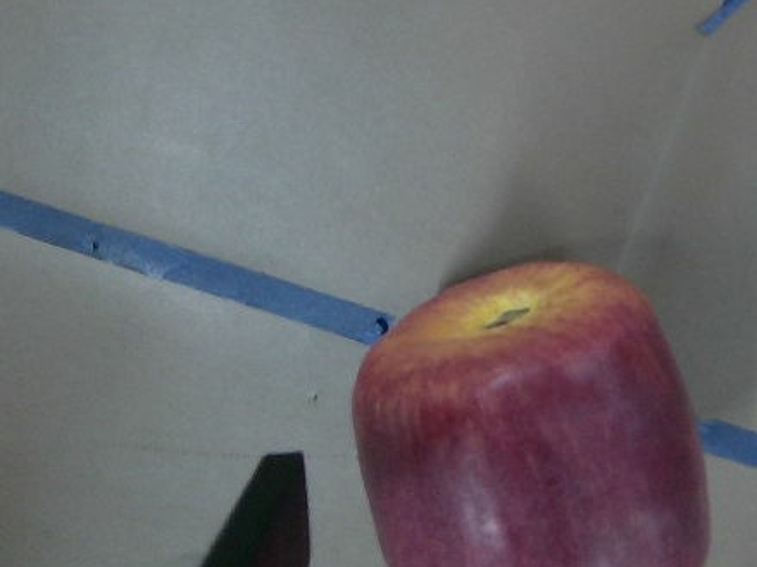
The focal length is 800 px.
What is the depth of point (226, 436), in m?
0.22
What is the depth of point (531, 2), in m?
0.19
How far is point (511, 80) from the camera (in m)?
0.20
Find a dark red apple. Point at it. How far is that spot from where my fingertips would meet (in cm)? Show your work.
Where the fingertips would meet: at (545, 468), depth ≈ 16.0 cm
Dark red apple: at (530, 448), depth ≈ 14.7 cm
Ahead = object depth - fingertip depth = 14.7 - 16.0 = -1.3 cm
Right of the fingertips ≈ -0.4 cm
Down from the fingertips ≈ -0.8 cm
Distance = √(ahead² + right² + down²) = √((-1.3)² + (-0.4)² + (-0.8)²) = 1.6 cm
